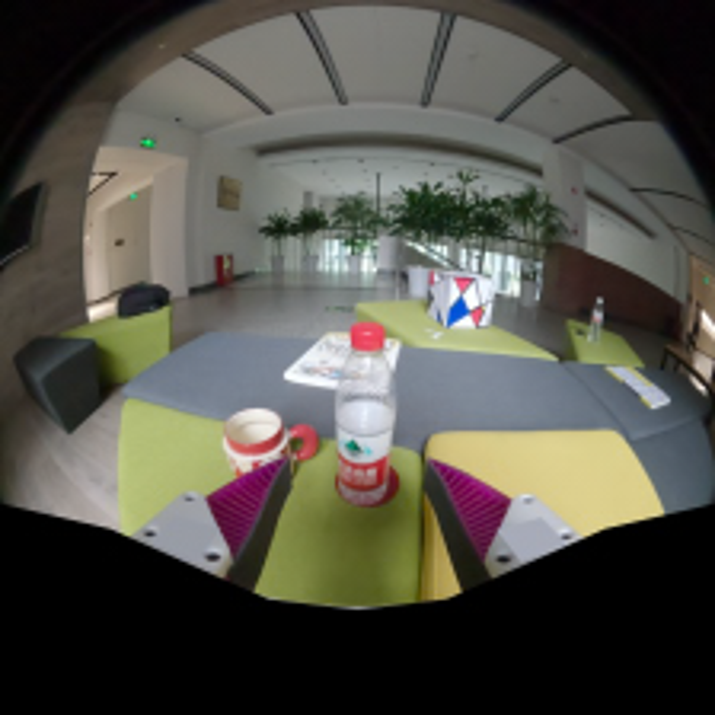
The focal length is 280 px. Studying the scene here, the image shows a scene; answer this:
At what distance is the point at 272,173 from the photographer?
18.268 feet

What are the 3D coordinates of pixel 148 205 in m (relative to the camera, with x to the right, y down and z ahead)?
(-4.800, -3.452, 4.205)

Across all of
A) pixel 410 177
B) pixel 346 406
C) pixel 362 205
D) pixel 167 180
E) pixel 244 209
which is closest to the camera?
pixel 346 406

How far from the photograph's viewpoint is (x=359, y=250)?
19.122ft

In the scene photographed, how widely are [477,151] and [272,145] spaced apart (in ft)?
13.748

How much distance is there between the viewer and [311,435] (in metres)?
0.380

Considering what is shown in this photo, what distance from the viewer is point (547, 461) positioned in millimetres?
333

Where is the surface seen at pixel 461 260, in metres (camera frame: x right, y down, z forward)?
(2.215, -2.073, 5.467)

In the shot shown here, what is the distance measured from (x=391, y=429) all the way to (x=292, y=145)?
6.369 metres

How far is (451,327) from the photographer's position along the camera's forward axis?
3.484 feet

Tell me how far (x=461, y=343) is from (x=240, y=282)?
209.17 inches

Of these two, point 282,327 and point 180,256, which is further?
point 180,256

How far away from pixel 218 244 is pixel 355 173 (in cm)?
431.6

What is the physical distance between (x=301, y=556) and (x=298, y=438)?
0.661ft

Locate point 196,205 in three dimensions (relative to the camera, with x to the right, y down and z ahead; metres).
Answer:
(-2.695, -2.513, 3.549)

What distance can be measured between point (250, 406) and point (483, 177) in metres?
7.078

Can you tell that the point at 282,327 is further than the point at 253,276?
No

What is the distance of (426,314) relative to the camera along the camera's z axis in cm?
126.6

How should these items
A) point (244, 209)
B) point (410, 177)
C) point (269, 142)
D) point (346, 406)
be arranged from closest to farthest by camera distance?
point (346, 406)
point (269, 142)
point (244, 209)
point (410, 177)

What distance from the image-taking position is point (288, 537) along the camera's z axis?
0.270m

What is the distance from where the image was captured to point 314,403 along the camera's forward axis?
1.811ft

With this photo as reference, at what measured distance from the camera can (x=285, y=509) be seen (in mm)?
310

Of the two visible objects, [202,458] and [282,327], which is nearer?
[202,458]
